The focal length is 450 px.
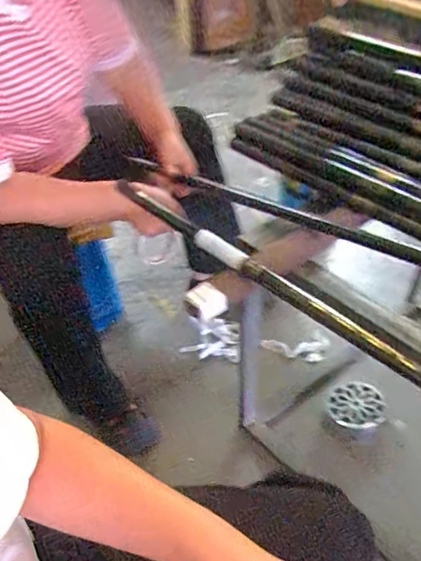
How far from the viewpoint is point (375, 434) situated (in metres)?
0.884

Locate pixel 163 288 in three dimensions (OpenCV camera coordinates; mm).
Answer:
(-136, 51, 1391)

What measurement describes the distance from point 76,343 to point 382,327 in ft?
2.947

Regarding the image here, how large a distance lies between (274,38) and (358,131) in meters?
2.092

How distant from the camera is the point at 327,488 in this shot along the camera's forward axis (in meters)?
0.430

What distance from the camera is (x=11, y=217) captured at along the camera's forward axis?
31.14 inches

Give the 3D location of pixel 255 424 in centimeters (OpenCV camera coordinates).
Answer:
(10.3, 33.3, 96.7)

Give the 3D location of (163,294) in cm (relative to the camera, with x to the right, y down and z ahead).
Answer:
(-13.3, 6.6, 137.2)

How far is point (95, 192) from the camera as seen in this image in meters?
0.794

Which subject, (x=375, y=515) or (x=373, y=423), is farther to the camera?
(x=373, y=423)

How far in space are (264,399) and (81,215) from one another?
62.0cm

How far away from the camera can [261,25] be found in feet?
8.866

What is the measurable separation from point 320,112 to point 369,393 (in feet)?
1.843

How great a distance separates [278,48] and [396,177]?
2.186 metres

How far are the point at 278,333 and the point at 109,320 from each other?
0.476 metres

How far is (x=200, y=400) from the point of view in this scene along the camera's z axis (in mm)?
1069

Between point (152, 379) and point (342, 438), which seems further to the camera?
point (152, 379)

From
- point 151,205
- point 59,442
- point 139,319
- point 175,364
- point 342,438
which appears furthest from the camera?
point 139,319

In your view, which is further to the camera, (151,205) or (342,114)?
(342,114)

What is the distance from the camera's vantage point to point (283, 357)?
1.152 meters

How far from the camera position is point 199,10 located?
272.5 cm

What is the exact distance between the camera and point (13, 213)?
784 mm

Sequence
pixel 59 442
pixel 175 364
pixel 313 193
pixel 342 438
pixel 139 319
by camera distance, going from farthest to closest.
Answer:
pixel 139 319 > pixel 175 364 > pixel 342 438 > pixel 313 193 > pixel 59 442
